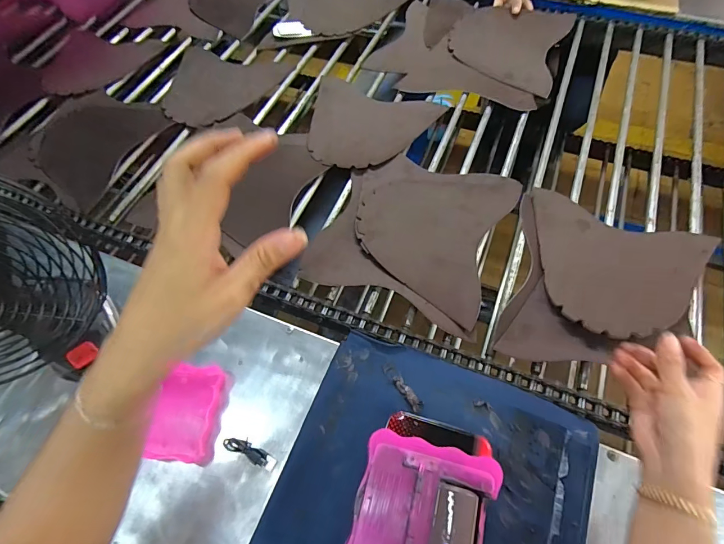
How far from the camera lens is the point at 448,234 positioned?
1.882 ft

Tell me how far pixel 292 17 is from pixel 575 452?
0.984 meters

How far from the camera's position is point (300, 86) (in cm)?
79.4

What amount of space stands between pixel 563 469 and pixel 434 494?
19.7 cm

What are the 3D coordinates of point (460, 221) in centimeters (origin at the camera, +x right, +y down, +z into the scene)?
(15.0, -7.5, 58.1)

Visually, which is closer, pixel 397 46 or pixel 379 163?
pixel 379 163

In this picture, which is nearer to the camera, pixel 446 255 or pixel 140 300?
pixel 140 300

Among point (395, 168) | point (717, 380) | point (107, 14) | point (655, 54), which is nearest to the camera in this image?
point (717, 380)

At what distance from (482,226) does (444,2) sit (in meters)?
0.602

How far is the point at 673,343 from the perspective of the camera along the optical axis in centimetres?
36.5

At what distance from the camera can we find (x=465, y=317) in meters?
0.511

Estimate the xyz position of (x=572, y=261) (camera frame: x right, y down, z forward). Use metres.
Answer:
(0.298, -0.014, 0.540)

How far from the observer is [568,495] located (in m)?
0.393

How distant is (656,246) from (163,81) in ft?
3.034

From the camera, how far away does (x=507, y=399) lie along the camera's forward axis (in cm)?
44.6

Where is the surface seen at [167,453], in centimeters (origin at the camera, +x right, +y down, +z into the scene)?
(-22.3, 20.8, 44.2)

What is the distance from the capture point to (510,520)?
38.2 centimetres

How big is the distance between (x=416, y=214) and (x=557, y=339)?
10.45 inches

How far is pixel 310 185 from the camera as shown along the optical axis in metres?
0.641

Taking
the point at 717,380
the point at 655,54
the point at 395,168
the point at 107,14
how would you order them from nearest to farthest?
the point at 717,380 → the point at 395,168 → the point at 655,54 → the point at 107,14

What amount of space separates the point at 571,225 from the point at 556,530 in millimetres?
401

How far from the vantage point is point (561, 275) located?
52.8cm

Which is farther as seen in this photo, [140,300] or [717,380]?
[717,380]
